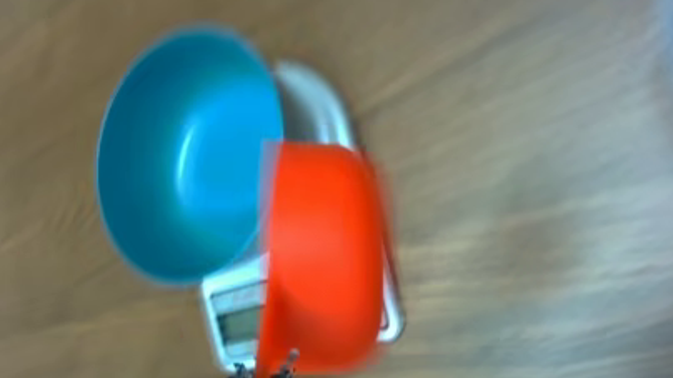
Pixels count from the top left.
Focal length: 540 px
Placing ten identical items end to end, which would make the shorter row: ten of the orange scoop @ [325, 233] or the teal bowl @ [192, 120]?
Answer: The orange scoop
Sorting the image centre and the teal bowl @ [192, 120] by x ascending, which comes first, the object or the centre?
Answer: The object
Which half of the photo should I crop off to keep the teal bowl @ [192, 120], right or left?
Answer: Right
